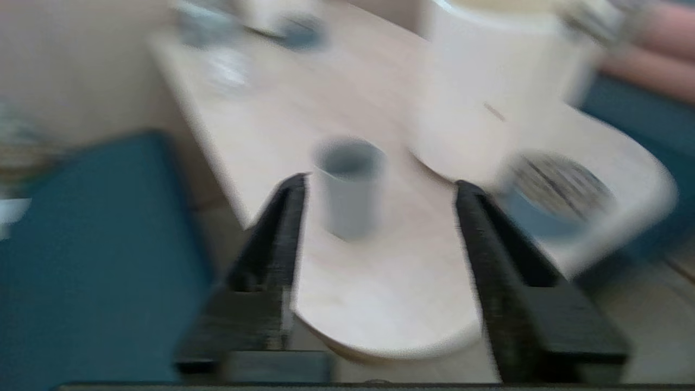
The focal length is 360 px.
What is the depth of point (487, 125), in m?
0.457
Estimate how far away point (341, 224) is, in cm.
45.3
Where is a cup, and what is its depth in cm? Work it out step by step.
Pixel: (347, 187)
Edges: (323, 194), (378, 184)
Size in pixels = sqrt((378 - 323)^2 + (194 - 184)^2) = 56 px
True size: about 6.7 cm
Distance from the camera = focal length * true size / size in pixels = 360 * 6.7 / 56 = 43.1 cm
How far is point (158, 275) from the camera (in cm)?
76.8
